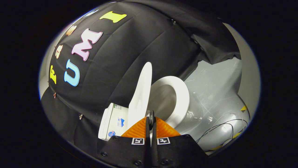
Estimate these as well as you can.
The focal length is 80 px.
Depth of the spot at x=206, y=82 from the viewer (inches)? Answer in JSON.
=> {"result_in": 25.3}
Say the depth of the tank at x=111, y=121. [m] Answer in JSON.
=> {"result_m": 0.416}
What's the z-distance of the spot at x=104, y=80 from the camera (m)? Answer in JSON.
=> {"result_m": 0.678}
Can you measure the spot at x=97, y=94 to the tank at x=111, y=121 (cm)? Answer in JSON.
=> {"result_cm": 50.3}
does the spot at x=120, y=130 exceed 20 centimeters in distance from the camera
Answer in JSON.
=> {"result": true}
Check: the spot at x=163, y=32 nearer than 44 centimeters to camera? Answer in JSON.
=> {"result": false}
